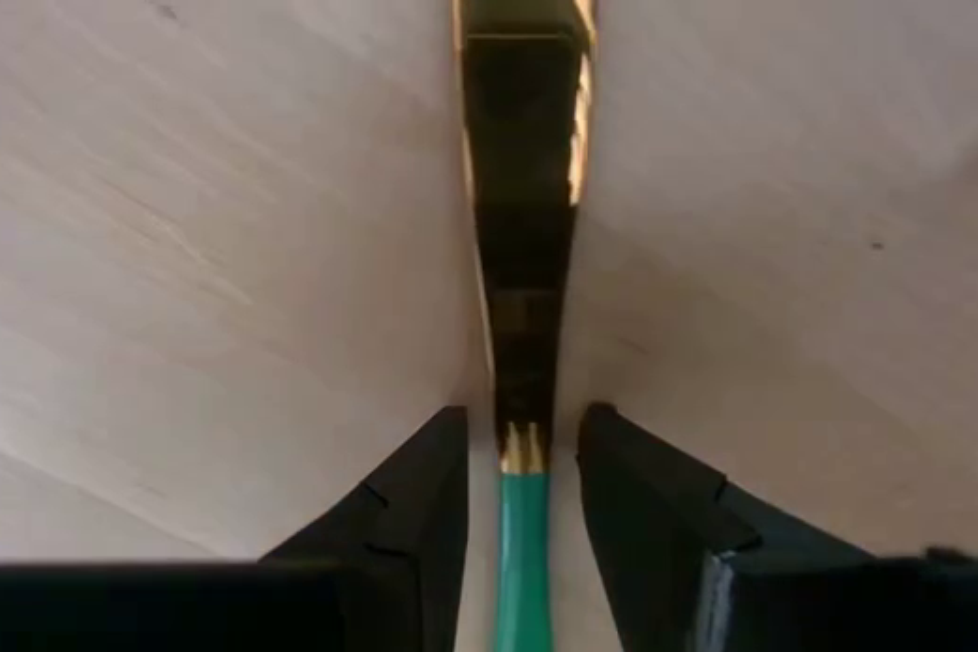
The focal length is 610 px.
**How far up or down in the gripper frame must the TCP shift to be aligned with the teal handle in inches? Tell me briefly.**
Estimate: 1.4 inches down.

